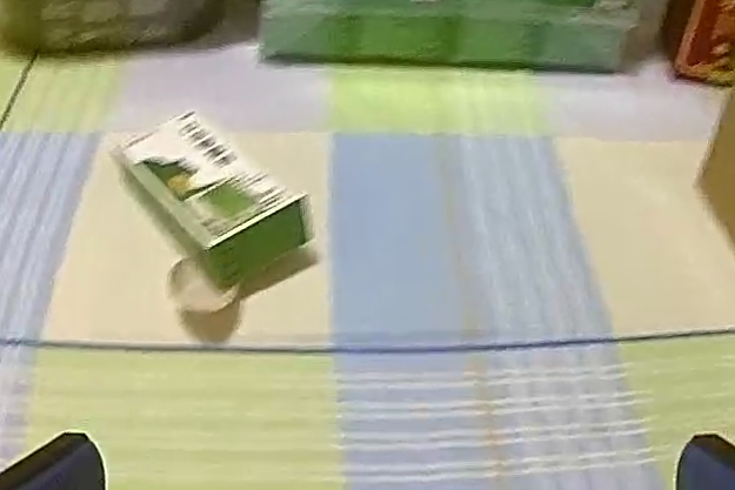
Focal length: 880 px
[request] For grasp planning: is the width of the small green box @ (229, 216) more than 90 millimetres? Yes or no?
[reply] no
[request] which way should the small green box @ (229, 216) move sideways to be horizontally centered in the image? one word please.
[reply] right
